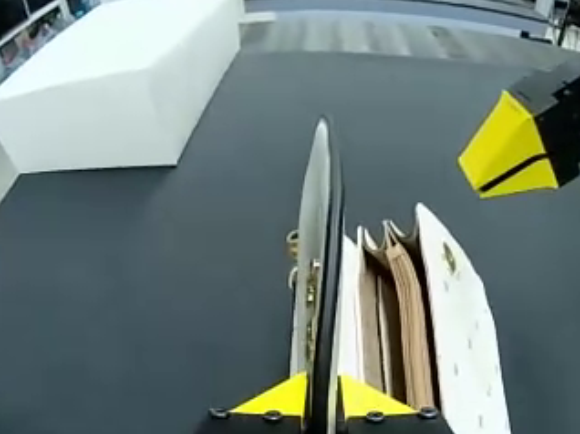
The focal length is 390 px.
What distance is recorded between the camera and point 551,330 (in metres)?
0.298

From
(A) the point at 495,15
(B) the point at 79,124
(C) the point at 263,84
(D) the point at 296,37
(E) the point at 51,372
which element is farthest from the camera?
(A) the point at 495,15

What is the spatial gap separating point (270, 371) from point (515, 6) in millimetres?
1422

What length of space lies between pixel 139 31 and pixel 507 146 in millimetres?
524

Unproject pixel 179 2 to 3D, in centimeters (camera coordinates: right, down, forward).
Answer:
(-19.8, -37.5, 58.3)

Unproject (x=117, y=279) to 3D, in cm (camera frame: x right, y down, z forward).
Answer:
(-18.3, 6.3, 37.6)

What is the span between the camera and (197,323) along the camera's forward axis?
337 millimetres

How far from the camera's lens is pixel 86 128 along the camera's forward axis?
1.492 ft

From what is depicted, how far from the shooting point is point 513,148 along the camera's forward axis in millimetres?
141

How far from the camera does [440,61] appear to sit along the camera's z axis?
0.688 m

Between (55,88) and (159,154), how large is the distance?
0.171 meters

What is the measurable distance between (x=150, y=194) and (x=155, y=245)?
0.087m

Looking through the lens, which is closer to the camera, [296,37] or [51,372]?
[51,372]

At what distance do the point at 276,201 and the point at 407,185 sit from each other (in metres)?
0.156

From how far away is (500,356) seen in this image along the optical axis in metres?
0.290

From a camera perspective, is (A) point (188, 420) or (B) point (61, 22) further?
(B) point (61, 22)

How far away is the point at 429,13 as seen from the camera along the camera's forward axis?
1033 millimetres

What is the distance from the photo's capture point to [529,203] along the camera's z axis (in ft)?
1.359

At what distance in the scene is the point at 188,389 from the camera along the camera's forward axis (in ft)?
0.966

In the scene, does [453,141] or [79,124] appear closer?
[79,124]

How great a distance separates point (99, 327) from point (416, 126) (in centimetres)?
47.9

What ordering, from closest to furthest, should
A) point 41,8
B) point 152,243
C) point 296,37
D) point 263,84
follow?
point 152,243
point 263,84
point 296,37
point 41,8

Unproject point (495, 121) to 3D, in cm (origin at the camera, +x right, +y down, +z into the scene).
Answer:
(8.7, -4.3, 14.6)
